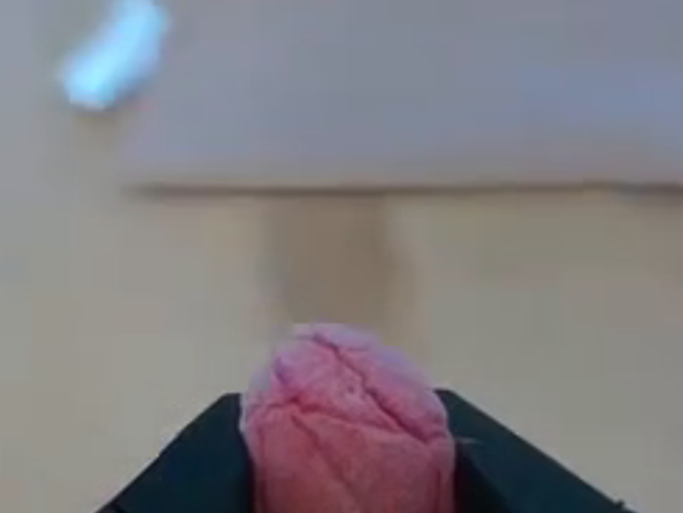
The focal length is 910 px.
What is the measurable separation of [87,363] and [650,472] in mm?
192

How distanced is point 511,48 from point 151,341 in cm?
15.8

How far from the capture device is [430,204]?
1.006ft

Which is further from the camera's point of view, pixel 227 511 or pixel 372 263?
pixel 372 263

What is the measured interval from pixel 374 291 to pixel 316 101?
0.233 feet

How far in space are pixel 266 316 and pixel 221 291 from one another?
21 millimetres

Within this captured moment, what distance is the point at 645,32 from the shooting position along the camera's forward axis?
0.946 feet

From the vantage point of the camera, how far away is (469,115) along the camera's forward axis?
0.30 metres

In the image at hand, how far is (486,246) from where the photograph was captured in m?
0.29

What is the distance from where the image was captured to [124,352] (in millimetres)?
321

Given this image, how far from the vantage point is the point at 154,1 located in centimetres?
37.0

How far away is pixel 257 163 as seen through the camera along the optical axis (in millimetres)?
324

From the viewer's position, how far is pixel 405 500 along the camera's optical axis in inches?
3.45

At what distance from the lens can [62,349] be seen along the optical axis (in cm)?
33.0

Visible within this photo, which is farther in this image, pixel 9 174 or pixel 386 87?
pixel 9 174

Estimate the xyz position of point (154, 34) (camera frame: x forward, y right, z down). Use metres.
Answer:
(0.360, -0.076, -0.089)

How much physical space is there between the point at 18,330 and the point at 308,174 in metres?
0.13

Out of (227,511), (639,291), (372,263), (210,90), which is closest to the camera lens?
(227,511)

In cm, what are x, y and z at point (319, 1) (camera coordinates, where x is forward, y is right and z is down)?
(33.5, -0.9, -9.4)

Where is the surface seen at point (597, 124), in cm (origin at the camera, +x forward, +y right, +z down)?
(28.4, 7.7, -4.0)

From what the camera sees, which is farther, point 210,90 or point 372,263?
point 210,90

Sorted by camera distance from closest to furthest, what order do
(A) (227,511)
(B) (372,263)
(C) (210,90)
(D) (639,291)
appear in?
(A) (227,511) < (D) (639,291) < (B) (372,263) < (C) (210,90)
